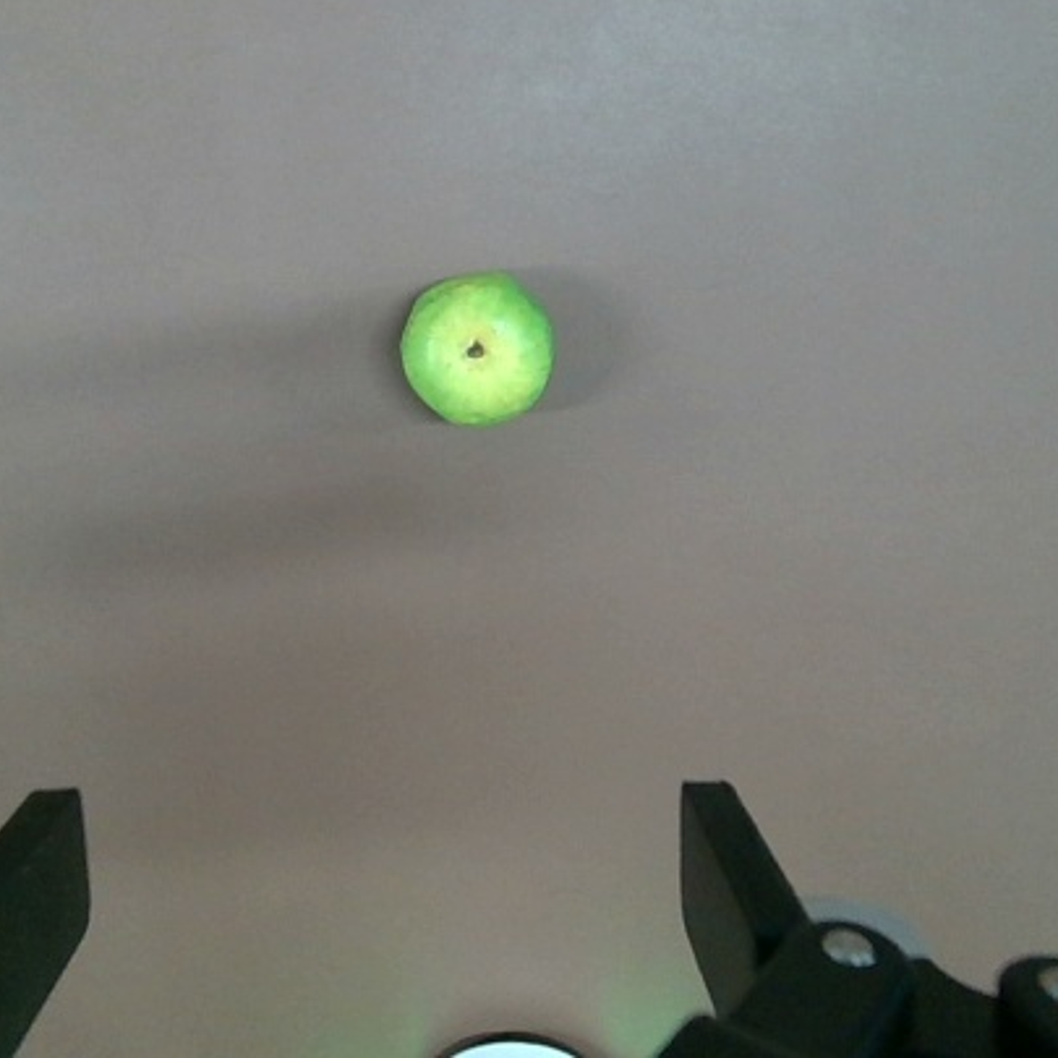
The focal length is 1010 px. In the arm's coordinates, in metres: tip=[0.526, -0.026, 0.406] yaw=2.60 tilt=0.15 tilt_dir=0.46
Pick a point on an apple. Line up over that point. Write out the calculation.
Apple: at (476, 351)
Going straight down, the gripper lands at: (477, 389)
Offset right in the picture ≈ -0.001 m
Offset up in the picture ≈ 0.018 m
Picture right, in the arm's axes = (cos(yaw), sin(yaw)) = (cos(2.60), sin(2.60)) = (-0.857, 0.516)
Picture up, in the arm's axes = (-sin(yaw), cos(yaw)) = (-0.516, -0.857)
Move = offset right × picture right + offset up × picture up = -0.001 × (-0.857, 0.516) + 0.018 × (-0.516, -0.857) = (-0.008, -0.016) m
Target = tip + move = (0.526, -0.026) + (-0.008, -0.016) = (0.518, -0.042) m
Distance to move = √((-0.008)² + (-0.016)²) = 0.018 m
Lined up to begin with (within 0.02 m)? 0.018 < 0.02, so yes
